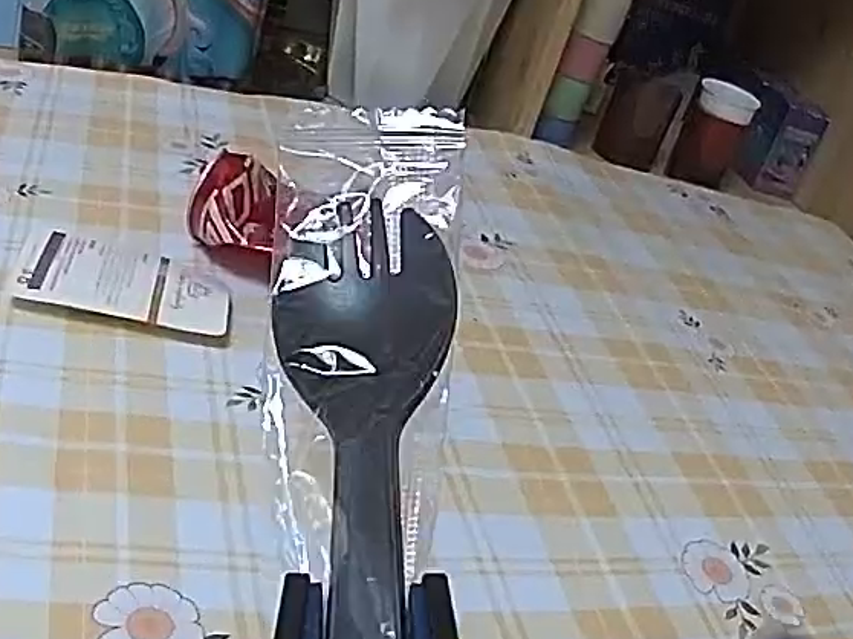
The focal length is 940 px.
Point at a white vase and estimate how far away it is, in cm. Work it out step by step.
Pixel: (411, 42)
Edges: (335, 2), (492, 37)
Size in pixels = √((492 − 335)² + (37 − 2)²) = 161 px
True size ≈ 14.1 cm
Depth = focal length × true size / size in pixels = 940 × 14.1 / 161 = 82.3 cm
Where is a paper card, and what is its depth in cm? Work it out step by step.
Pixel: (89, 275)
Edges: (23, 260), (231, 303)
Size in pixels = √((231 − 23)² + (303 − 260)²) = 212 px
True size ≈ 11.0 cm
Depth = focal length × true size / size in pixels = 940 × 11.0 / 212 = 48.8 cm
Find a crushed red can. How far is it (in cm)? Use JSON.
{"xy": [233, 214], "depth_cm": 49.9}
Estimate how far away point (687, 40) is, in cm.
108.7
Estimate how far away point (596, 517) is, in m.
0.440
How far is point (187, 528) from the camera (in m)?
0.367
